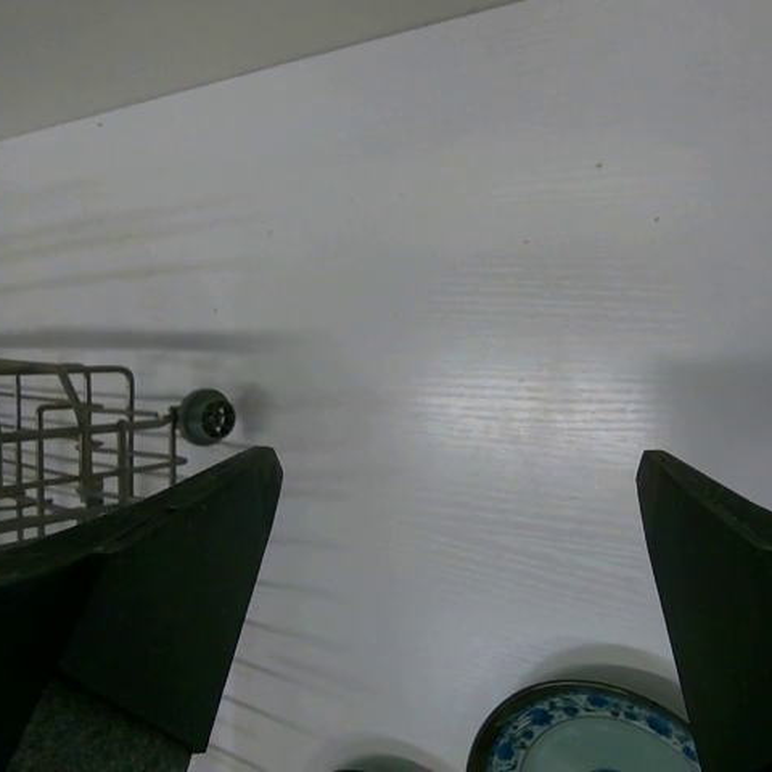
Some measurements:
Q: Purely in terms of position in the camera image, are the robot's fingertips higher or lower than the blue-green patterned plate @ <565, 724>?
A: The robot's fingertips are higher in the camera image.
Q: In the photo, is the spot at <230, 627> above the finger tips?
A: No.
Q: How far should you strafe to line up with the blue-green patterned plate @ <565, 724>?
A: About 0.047 m right.
